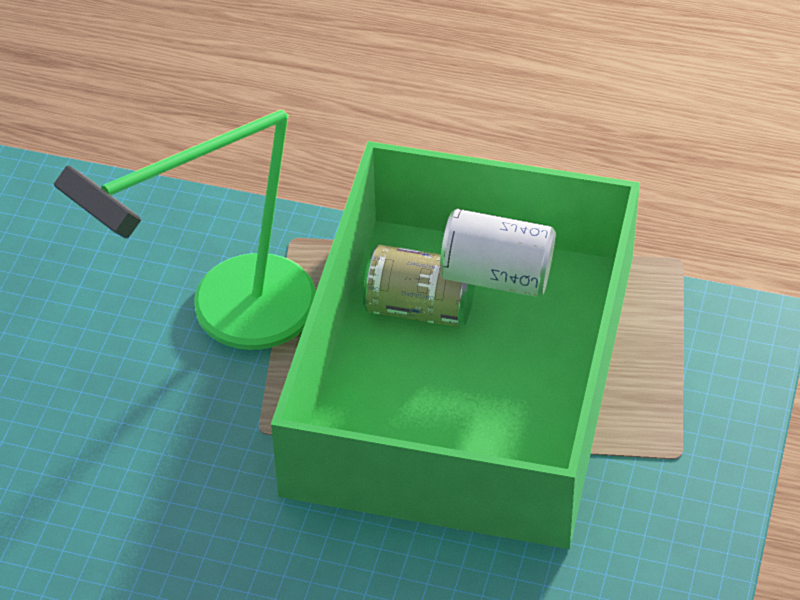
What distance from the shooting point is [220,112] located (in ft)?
12.543

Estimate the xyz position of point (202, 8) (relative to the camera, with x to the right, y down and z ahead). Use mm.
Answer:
(-365, -539, 4006)

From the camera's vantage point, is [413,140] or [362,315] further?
[413,140]

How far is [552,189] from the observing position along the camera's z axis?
7.690 feet

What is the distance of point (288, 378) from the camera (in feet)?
7.046

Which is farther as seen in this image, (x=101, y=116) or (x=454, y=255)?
(x=101, y=116)

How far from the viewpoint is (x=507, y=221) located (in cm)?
224.8

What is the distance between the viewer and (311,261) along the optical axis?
2412mm

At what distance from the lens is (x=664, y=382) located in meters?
2.290

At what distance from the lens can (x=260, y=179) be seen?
12.181ft

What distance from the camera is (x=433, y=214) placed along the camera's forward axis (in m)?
2.417

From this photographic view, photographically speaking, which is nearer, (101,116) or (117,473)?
(117,473)

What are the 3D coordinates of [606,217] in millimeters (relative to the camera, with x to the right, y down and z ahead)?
(225, -90, 2357)

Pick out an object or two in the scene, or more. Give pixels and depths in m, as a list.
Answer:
- can (414, 288): 2.295 m

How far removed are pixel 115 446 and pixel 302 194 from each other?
148.2 centimetres

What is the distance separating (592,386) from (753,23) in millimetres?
1965

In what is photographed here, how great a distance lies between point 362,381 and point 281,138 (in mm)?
274

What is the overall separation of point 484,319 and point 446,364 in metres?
0.075
